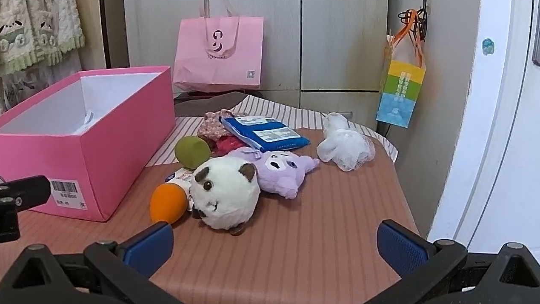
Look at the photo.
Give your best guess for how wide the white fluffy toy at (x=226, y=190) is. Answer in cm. About 6.7 centimetres.
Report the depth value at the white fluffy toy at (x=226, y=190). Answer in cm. About 29.4 centimetres.
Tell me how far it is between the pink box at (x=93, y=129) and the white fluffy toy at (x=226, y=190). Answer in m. About 0.154 metres.
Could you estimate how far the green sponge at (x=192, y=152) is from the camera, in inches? About 15.0 inches.
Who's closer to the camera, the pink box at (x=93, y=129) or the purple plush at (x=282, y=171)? The pink box.
